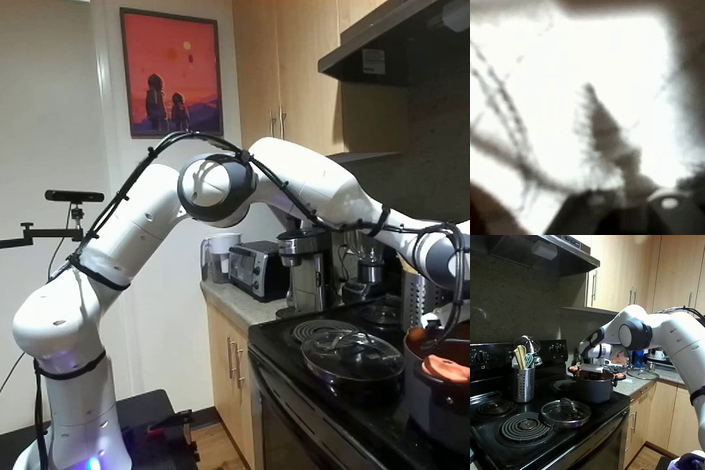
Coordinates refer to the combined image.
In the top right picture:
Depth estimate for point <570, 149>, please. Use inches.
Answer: Close to 5in.
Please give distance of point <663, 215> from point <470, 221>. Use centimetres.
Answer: I'd say 7cm.
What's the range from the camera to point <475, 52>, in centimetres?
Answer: 13cm from the camera.
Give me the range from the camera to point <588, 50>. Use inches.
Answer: Its depth is about 4in.
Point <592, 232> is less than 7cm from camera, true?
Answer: no
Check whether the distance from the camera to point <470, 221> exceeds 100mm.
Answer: yes
